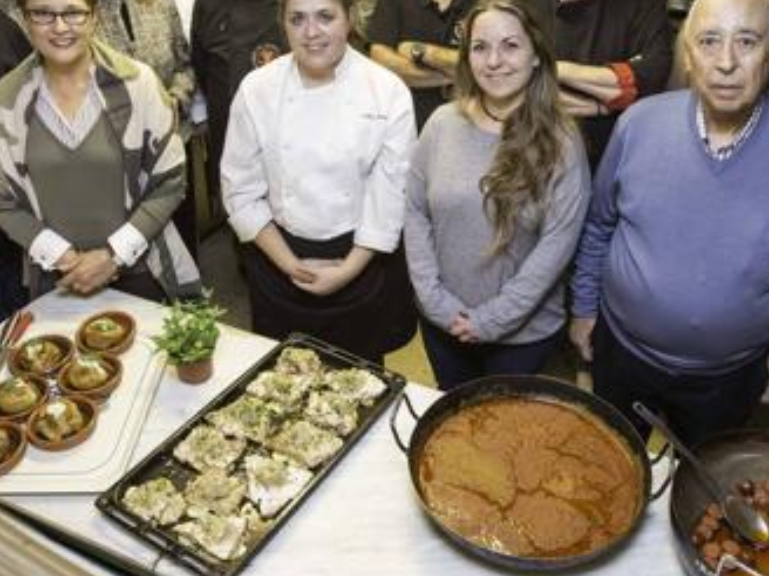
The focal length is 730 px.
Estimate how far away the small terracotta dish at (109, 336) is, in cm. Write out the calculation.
Edges: (76, 333), (135, 333)
Physical size ≈ 14.3 cm
Size in the image = 135 - 76 = 59 px
Depth = focal length * physical size / size in the image = 730 * 14.3 / 59 = 176.9 cm
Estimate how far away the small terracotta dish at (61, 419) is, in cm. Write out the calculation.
Edges: (25, 423), (96, 423)
Physical size ≈ 14.5 cm
Size in the image = 96 - 25 = 71 px
Depth = focal length * physical size / size in the image = 730 * 14.5 / 71 = 149.1 cm
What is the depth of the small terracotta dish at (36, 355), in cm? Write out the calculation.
Edges: (8, 356), (71, 355)
Physical size ≈ 14.4 cm
Size in the image = sqrt((71 - 8)^2 + (356 - 355)^2) = 63 px
Depth = focal length * physical size / size in the image = 730 * 14.4 / 63 = 166.9 cm
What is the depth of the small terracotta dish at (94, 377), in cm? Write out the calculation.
Edges: (58, 378), (121, 378)
Physical size ≈ 14.0 cm
Size in the image = 121 - 58 = 63 px
Depth = focal length * physical size / size in the image = 730 * 14.0 / 63 = 162.2 cm
